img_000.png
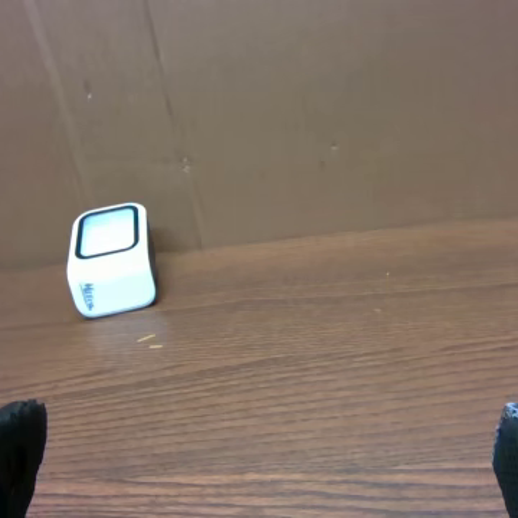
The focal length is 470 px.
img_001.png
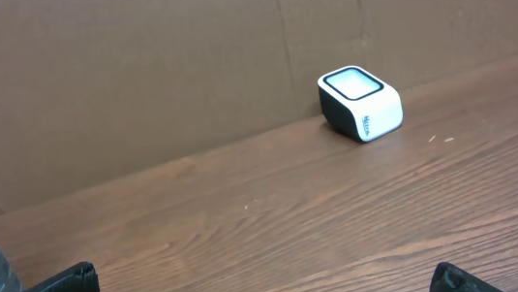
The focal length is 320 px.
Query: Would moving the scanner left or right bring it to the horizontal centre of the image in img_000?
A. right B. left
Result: A
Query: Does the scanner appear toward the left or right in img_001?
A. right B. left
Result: A
